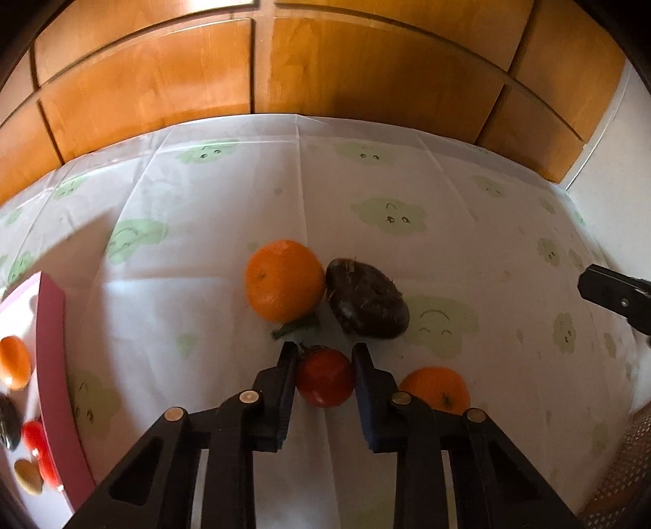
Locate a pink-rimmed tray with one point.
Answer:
(51, 350)

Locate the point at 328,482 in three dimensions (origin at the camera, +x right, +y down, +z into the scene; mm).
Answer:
(3, 97, 93)

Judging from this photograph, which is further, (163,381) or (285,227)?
(285,227)

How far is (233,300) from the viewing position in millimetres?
136

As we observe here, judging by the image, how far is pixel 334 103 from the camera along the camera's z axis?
281mm

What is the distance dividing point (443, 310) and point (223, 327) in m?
0.14

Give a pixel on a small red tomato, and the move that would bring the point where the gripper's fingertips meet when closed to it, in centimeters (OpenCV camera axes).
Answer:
(324, 381), offset (0.1, 0.7, -3.1)

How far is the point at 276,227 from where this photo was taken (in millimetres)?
168

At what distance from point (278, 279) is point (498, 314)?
0.553 feet

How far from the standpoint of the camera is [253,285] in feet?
0.38

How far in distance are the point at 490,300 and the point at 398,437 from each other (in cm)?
15.4

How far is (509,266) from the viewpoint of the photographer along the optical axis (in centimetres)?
19.2

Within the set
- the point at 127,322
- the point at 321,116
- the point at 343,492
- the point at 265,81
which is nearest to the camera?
the point at 343,492

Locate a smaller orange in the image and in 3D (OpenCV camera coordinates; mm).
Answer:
(435,389), at (50, 47, 96)

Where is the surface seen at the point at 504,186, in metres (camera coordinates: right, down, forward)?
(0.270, -0.146, 0.280)

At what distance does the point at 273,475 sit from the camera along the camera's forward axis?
9.2cm

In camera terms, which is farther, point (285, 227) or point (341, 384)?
point (285, 227)

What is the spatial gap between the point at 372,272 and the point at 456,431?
8.6cm

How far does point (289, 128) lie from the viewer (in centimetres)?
24.7

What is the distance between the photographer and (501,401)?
0.410 feet

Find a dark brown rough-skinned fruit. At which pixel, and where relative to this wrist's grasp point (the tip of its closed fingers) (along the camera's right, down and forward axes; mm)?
(366,303), offset (20, -26, -18)

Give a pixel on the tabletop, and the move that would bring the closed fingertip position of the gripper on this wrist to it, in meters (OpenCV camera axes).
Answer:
(204, 285), offset (-0.071, -0.034, 0.007)
